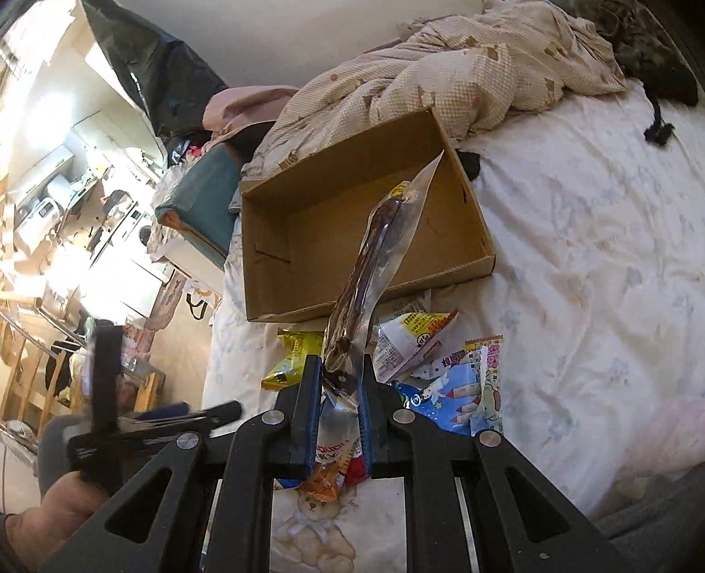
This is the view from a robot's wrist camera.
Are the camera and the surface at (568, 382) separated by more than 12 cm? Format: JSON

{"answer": true}

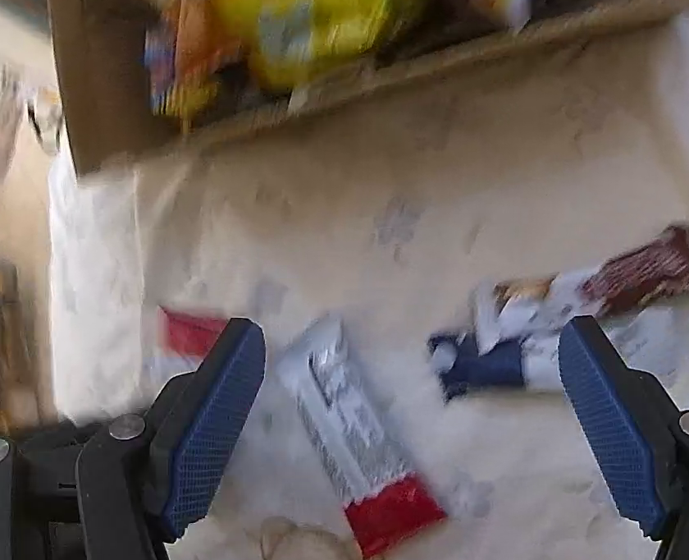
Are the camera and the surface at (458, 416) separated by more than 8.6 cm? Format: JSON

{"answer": true}

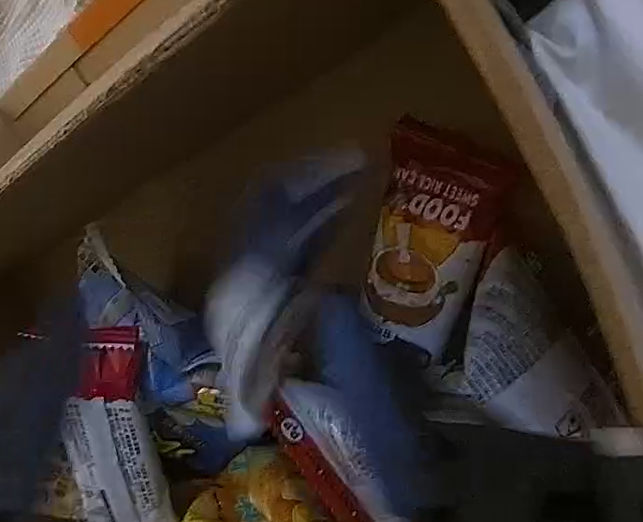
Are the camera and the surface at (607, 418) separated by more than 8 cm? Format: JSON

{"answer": true}

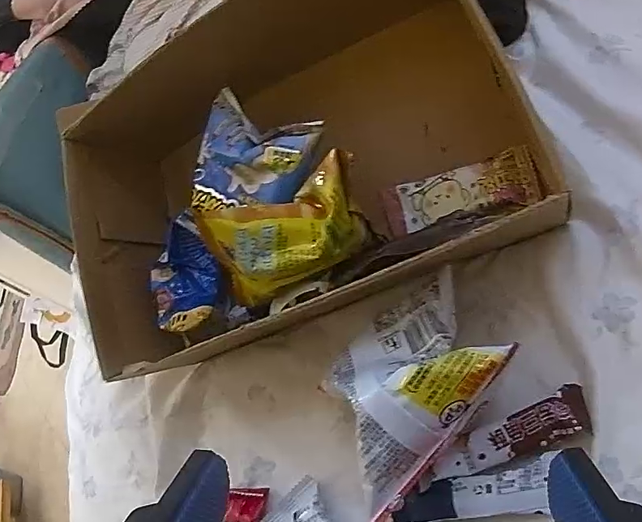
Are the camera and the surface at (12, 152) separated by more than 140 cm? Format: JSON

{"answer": false}

